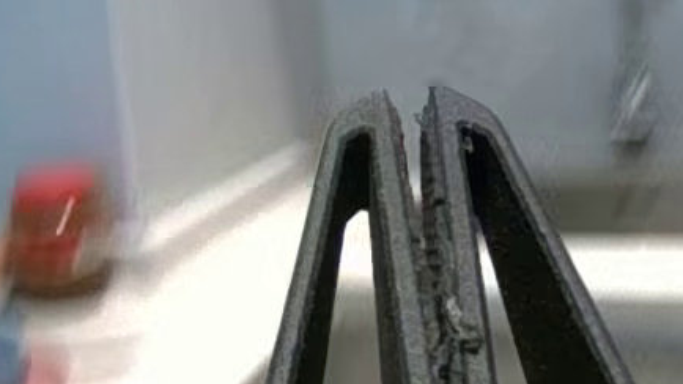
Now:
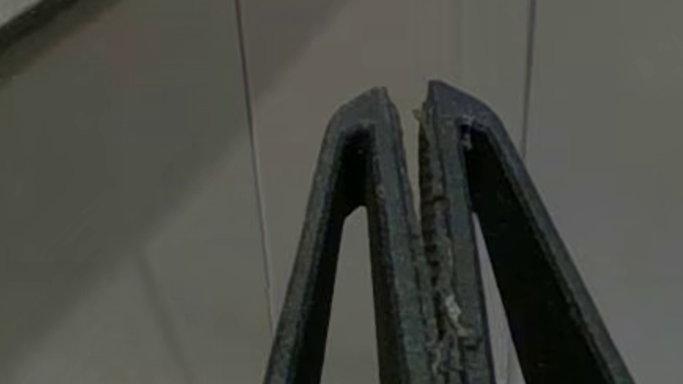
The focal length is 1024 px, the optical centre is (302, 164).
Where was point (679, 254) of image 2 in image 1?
out of view
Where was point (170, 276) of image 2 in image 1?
out of view
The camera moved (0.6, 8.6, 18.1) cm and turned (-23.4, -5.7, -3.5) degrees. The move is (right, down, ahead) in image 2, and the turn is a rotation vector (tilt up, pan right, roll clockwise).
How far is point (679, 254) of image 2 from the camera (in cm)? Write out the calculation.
Match in image 1: out of view, so can't triangulate
Depth ~ 94.8 cm
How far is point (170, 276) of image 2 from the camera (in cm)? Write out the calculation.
Match in image 1: out of view, so can't triangulate
Depth ~ 54.2 cm
